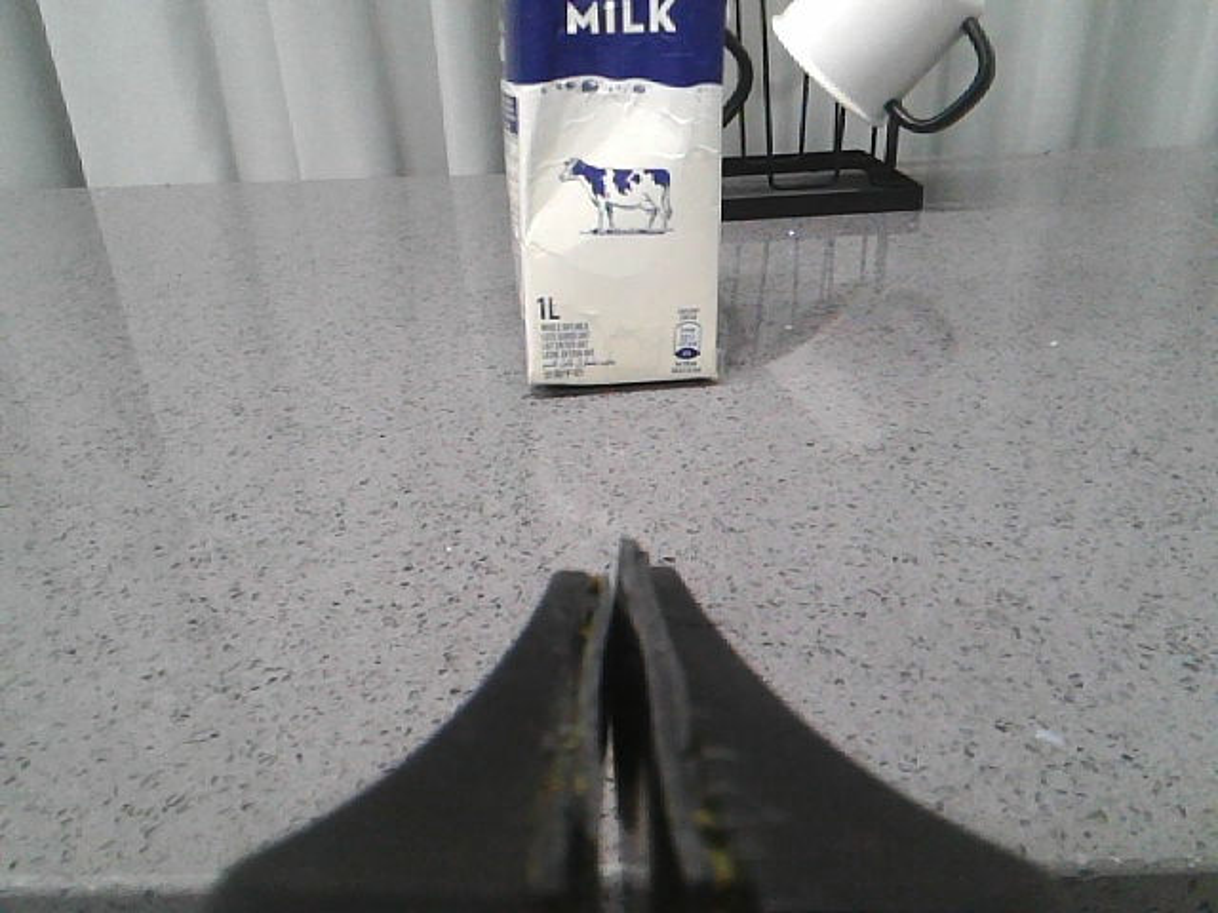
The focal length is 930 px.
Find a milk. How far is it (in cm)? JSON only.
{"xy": [611, 84], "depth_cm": 31.0}
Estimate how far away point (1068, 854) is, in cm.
17.1
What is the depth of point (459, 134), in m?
0.732
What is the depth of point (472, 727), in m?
0.078
